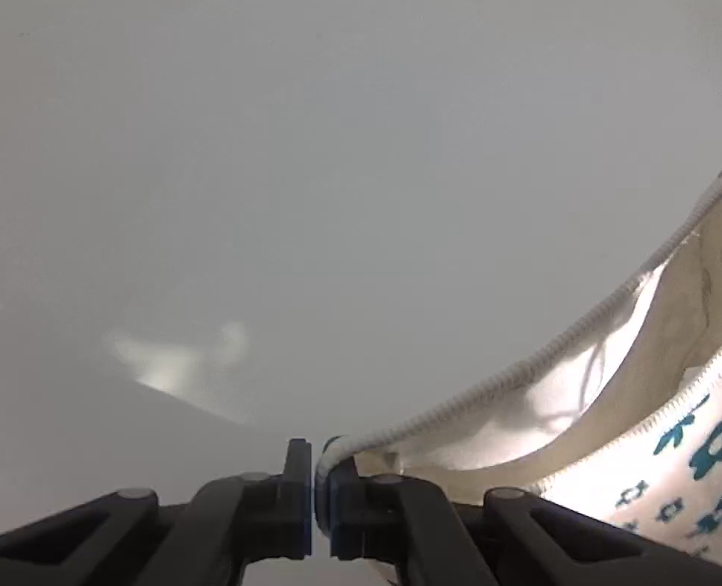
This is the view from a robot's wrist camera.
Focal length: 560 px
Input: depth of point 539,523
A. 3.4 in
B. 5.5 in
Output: A
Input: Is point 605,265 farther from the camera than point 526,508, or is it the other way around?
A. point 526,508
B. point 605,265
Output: B
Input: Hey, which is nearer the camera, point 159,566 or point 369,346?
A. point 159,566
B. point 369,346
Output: A
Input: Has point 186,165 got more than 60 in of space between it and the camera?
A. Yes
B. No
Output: B
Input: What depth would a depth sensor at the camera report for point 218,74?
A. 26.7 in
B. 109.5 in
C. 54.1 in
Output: A
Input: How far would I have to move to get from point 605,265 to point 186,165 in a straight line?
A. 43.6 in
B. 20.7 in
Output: B
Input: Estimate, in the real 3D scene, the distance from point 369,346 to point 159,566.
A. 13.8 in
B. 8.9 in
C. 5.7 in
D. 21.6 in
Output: D
